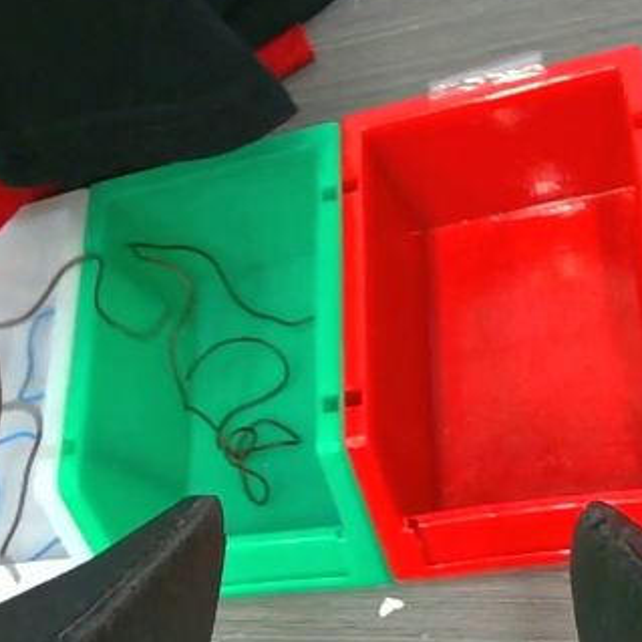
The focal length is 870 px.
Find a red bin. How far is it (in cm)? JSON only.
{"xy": [528, 389], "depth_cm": 36.9}
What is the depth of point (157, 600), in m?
0.11
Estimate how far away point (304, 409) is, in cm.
40.2
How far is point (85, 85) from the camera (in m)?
0.26
